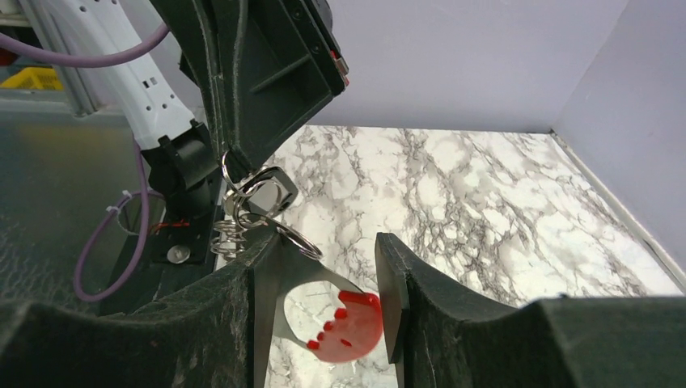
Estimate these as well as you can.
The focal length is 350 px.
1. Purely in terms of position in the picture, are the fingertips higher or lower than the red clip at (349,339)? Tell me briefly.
The fingertips are higher in the picture.
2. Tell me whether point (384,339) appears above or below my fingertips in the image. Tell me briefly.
Point (384,339) appears below the fingertips in the image.
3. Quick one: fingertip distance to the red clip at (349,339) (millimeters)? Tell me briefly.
Right now, the red clip at (349,339) is 47 mm from the gripper tips.
